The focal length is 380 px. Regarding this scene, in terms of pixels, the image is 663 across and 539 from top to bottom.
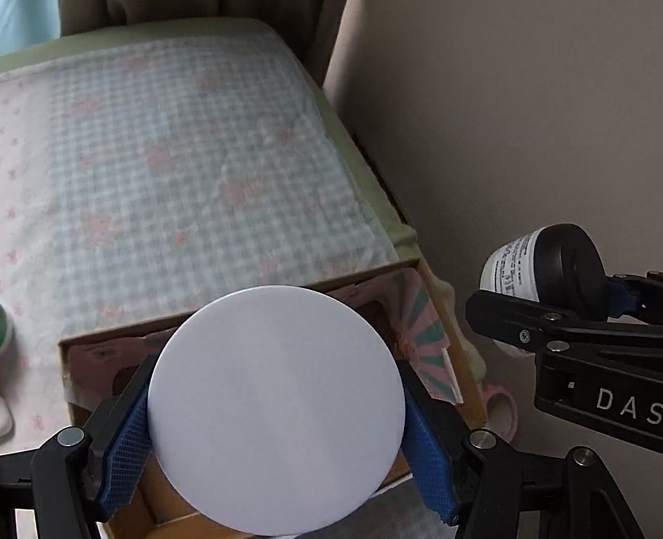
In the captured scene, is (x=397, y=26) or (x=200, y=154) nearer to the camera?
(x=200, y=154)

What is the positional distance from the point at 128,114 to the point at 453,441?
1.688 feet

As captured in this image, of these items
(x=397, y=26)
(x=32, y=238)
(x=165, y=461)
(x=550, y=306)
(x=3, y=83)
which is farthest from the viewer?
(x=397, y=26)

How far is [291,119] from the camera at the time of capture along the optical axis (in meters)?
0.50

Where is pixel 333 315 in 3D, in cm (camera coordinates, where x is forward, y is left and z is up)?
(9.9, 0.0, -1.2)

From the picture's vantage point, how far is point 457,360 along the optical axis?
12.69 inches

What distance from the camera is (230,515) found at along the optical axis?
0.253 feet

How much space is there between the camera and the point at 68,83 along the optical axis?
1.337 feet

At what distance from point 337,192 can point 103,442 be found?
428mm

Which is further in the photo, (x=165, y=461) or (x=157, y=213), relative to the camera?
(x=157, y=213)

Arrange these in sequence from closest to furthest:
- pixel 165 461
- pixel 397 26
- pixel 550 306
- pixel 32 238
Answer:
pixel 165 461 → pixel 550 306 → pixel 32 238 → pixel 397 26

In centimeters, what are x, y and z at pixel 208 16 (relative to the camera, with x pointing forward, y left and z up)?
(60.7, 22.8, 50.7)

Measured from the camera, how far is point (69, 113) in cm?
39.3

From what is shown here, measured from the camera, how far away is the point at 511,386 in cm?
55.9

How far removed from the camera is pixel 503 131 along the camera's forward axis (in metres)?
0.48

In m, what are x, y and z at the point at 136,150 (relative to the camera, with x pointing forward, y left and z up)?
(0.404, 0.234, 0.147)

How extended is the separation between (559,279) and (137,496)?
33.5 centimetres

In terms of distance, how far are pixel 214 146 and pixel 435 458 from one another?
1.469ft

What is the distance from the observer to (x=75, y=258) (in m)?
0.33

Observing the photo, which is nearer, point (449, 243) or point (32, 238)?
point (32, 238)

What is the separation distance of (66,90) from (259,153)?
312 millimetres

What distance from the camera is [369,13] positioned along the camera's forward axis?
610mm

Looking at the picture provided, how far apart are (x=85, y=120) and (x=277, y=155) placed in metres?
0.27
